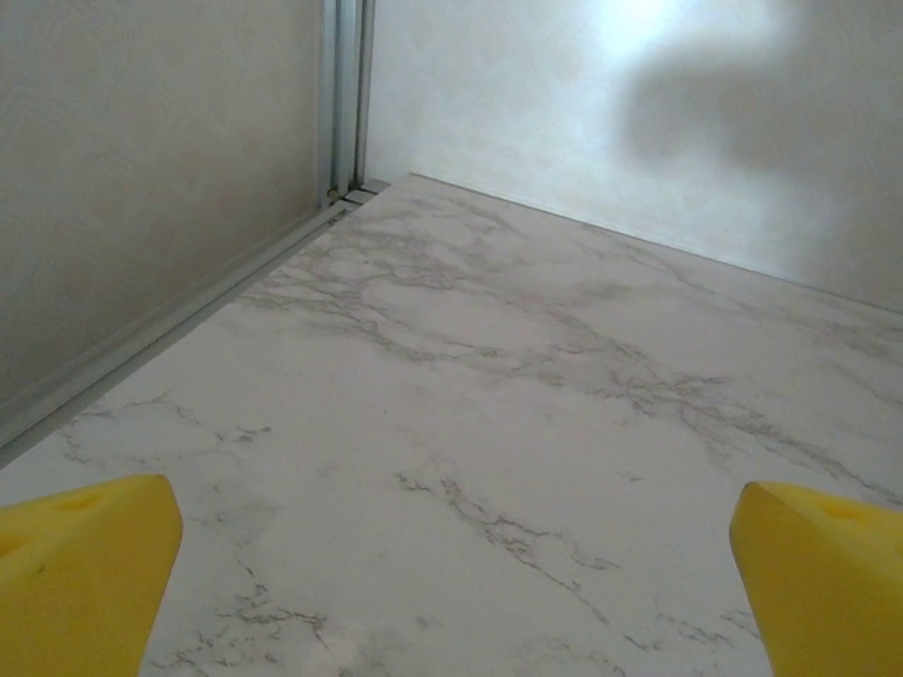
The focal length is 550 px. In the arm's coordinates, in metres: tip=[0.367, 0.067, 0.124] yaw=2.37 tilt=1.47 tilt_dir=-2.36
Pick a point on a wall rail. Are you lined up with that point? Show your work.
Wall rail: pixel (168, 319)
Spot straight below the gripper: below the picture
Gap right in the picture ≈ -0.152 m
Gap up in the picture ≈ 0.204 m
Picture right, in the arm's axes = (cos(yaw), sin(yaw)) = (cos(2.37), sin(2.37)) = (-0.717, 0.697)
Picture up, in the arm's axes = (-sin(yaw), cos(yaw)) = (-0.697, -0.717)
Move = gap right · picture right + gap up · picture up = -0.152 · (-0.717, 0.697) + 0.204 · (-0.697, -0.717) = (-0.033, -0.252) m
Target = tip + move = (0.367, 0.067) + (-0.033, -0.252) = (0.334, -0.185) m
Distance to move = √((-0.033)² + (-0.252)²) = 0.254 m
Lined up (within 0.02 m)? 0.254 ≥ 0.02, so no
